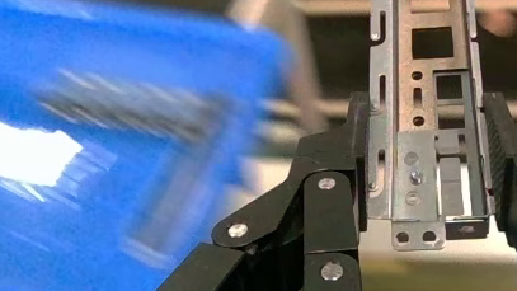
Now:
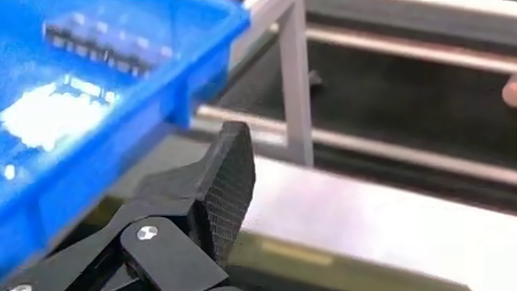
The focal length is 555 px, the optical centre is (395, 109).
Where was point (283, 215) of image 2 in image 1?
hidden
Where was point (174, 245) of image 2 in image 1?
on the gripper
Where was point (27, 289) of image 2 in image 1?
on the gripper
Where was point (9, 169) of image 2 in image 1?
out of view
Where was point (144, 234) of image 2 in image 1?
on the gripper
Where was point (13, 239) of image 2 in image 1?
out of view
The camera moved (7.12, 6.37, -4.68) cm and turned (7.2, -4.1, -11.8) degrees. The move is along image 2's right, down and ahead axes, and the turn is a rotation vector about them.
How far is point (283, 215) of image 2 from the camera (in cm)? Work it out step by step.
Same point in image 1: hidden, so can't triangulate
Depth by eye ≈ 62.8 cm
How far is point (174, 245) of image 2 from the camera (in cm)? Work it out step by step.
Same point in image 1: it moves with the camera, so can't triangulate
Depth by eye ≈ 10.1 cm
